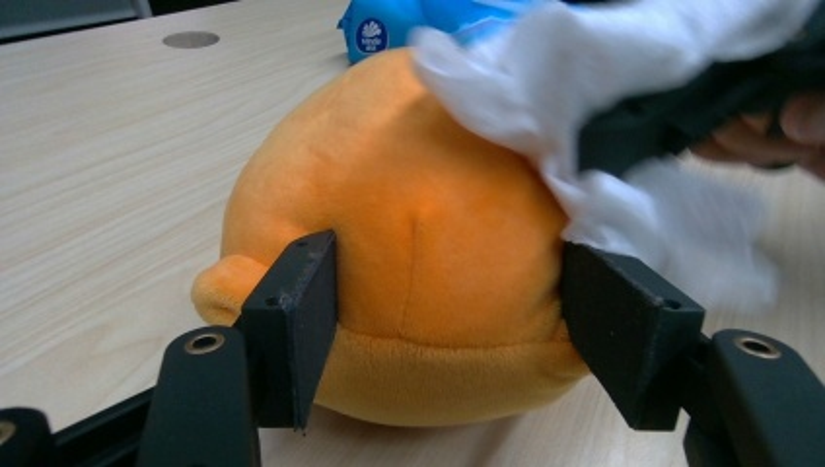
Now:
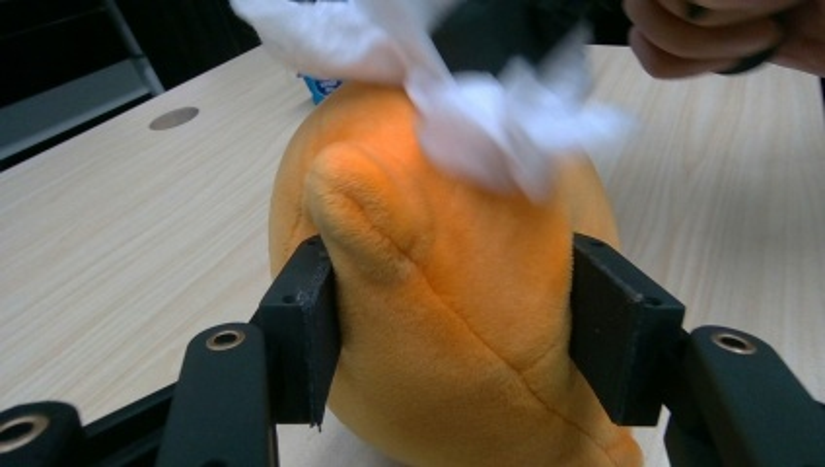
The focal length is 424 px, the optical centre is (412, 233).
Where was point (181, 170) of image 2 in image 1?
[199, 92]
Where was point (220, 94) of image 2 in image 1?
[244, 27]
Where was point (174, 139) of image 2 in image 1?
[191, 59]
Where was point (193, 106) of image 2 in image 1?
[213, 32]
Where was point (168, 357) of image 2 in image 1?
[178, 276]
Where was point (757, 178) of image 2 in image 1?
[777, 223]
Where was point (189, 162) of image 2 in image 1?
[208, 86]
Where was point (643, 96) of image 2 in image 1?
hidden
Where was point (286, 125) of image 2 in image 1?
[317, 74]
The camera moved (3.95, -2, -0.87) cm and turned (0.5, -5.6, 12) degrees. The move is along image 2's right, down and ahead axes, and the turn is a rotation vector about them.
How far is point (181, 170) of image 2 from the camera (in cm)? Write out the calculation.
In image 1: (199, 92)
Lens distortion: small
With the camera's turn undone = (199, 92) rotated by (-0.5, 5.6, -12) degrees = (226, 143)
Parallax in x = 226 − 181 = 45 px
Pixels from centre = 226 − 412 = -186 px
Depth = (focal length × move right − pixels from centre × move ahead) / parallax = (424 × 3.95 − (-186) × (-0.87)) / 45 = (1674.8 − 161.82) / 45 = 1512.98 / 45 = 33.6 cm
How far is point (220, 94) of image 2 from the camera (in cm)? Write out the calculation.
In image 1: (244, 27)
Lens distortion: small
With the camera's turn undone = (244, 27) rotated by (-0.5, 5.6, -12) degrees = (254, 73)
Parallax in x = 254 − 220 = 34 px
Pixels from centre = 254 − 412 = -158 px
Depth = (focal length × move right − pixels from centre × move ahead) / parallax = (424 × 3.95 − (-158) × (-0.87)) / 34 = (1674.8 − 137.46) / 34 = 1537.34 / 34 = 45.2 cm
